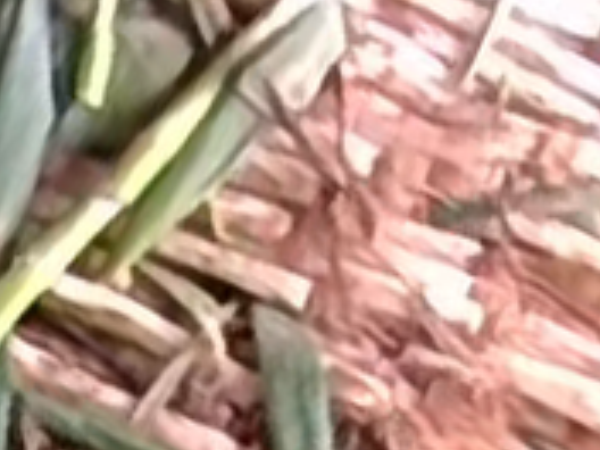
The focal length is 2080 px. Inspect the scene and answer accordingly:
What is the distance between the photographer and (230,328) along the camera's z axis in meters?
1.25

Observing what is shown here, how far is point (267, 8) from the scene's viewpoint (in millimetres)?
1354

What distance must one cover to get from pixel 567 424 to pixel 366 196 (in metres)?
0.19

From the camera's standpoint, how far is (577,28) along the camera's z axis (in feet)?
4.52

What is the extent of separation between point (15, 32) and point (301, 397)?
295 mm

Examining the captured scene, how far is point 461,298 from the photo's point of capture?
1273mm

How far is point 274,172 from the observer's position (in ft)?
4.16

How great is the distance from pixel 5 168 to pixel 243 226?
15.3 cm

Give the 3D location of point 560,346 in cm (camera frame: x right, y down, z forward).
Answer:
(16.0, 7.4, 127.3)

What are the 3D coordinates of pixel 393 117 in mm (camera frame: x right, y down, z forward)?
(59, -68, 1312)

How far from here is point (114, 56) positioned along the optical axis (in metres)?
1.28

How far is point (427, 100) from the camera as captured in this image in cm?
134.3

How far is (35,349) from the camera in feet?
4.07

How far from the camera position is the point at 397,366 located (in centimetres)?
123.2

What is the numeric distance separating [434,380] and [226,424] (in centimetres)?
13.1

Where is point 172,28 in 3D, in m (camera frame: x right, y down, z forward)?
(-0.081, -0.123, 1.308)
